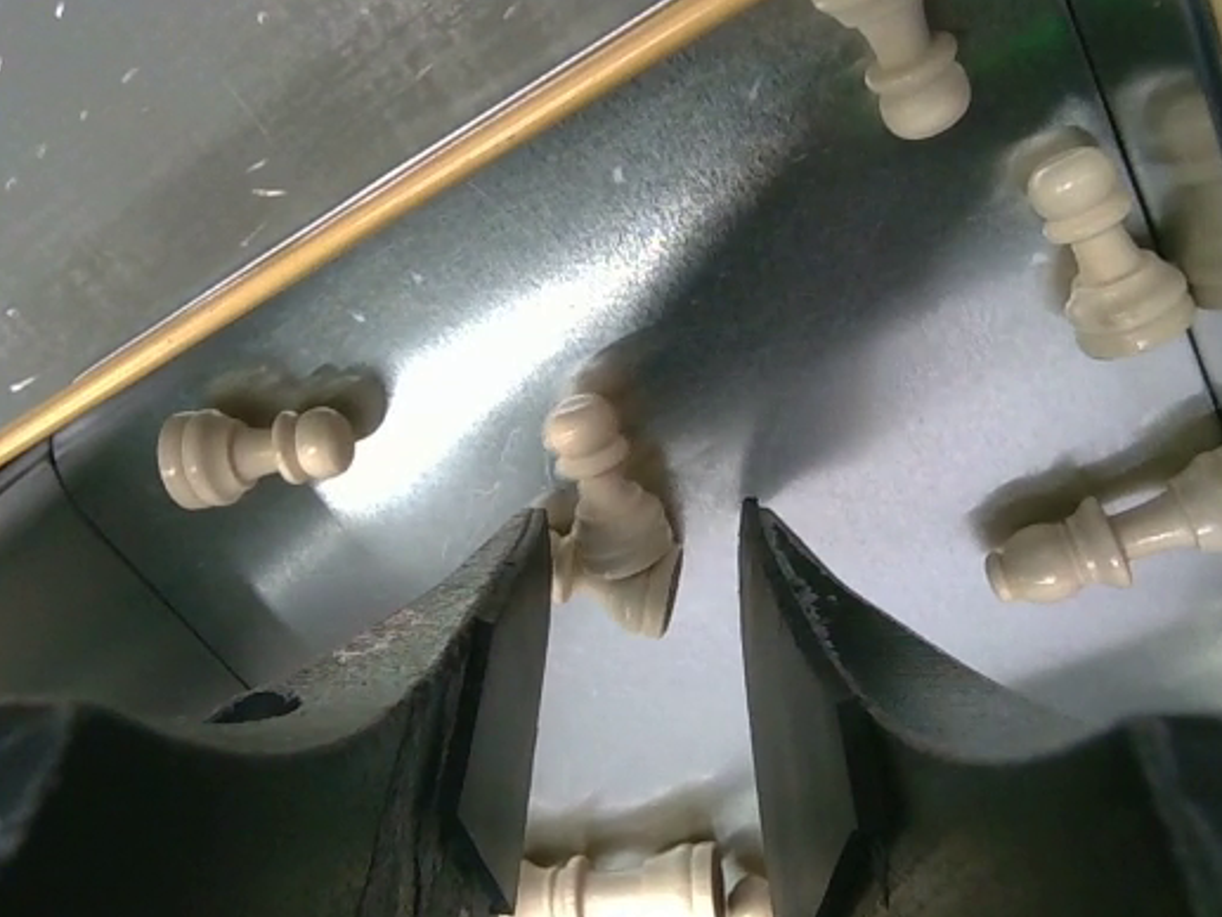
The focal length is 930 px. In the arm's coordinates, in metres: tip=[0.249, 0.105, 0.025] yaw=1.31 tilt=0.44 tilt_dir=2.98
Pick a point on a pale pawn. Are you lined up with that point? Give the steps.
Pale pawn: pixel (213, 454)
Where the gripper would land: (645, 528)
Error right in the picture: about -0.068 m
Error up in the picture: about 0.011 m
Picture right, in the arm's axes = (cos(yaw), sin(yaw)) = (cos(1.31), sin(1.31)) = (0.258, 0.966)
Picture up, in the arm's axes = (-sin(yaw), cos(yaw)) = (-0.966, 0.258)
Move = error right * picture right + error up * picture up = -0.068 * (0.258, 0.966) + 0.011 * (-0.966, 0.258) = (-0.028, -0.063) m
New position = tip + move = (0.249, 0.105) + (-0.028, -0.063) = (0.221, 0.042) m
Length of the move = sqrt((-0.028)^2 + (-0.063)^2) = 0.069 m
Lined up (within 0.02 m)? 0.069 >= 0.02, so no
